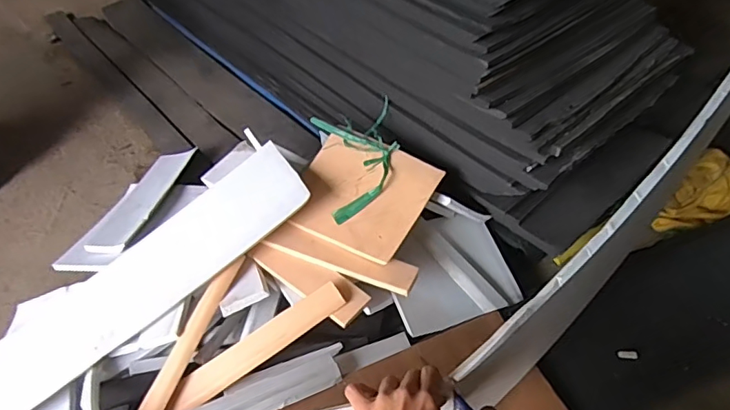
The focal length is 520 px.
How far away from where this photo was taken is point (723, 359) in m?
0.694

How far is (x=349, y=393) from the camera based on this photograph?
45.9 centimetres

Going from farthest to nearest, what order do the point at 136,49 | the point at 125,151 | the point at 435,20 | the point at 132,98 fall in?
the point at 136,49
the point at 132,98
the point at 125,151
the point at 435,20

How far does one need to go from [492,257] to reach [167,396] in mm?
494

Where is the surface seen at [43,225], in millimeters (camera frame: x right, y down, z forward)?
(-638, 42, 1030)

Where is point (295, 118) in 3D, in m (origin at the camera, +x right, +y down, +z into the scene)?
(-0.155, -0.190, 1.169)

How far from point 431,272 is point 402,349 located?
0.414 feet

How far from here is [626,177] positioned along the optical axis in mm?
830

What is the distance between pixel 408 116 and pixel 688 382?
0.533 m

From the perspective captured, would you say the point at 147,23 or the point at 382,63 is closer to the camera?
the point at 382,63

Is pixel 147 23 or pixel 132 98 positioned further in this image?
pixel 147 23

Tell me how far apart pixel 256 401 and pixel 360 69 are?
524mm

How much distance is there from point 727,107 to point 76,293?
3.880ft

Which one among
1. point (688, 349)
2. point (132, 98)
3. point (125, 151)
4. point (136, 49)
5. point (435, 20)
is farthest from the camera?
point (136, 49)

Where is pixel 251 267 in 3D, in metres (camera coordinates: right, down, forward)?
(-0.162, 0.089, 0.739)

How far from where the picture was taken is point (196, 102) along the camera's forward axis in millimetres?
1262

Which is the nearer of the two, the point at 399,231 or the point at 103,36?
the point at 399,231

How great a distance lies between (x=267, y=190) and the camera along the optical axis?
77.4cm

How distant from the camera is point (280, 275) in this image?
2.396ft

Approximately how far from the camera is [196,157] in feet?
3.432

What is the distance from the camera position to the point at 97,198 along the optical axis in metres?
1.077

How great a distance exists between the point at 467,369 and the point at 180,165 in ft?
2.503

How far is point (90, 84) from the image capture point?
4.531ft
